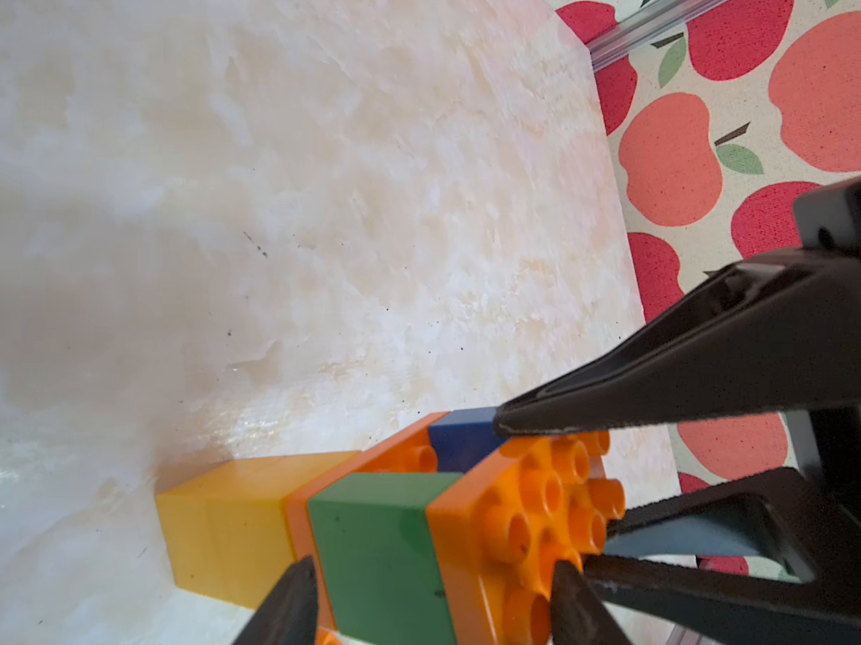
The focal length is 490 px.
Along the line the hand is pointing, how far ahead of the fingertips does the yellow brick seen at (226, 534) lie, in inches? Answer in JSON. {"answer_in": 1.5}
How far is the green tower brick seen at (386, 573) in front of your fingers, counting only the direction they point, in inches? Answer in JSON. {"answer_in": 0.3}
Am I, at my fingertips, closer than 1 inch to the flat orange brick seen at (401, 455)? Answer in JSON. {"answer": false}
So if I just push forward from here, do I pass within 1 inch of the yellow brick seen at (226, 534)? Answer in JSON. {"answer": false}
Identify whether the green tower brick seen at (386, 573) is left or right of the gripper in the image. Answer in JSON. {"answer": "left"}
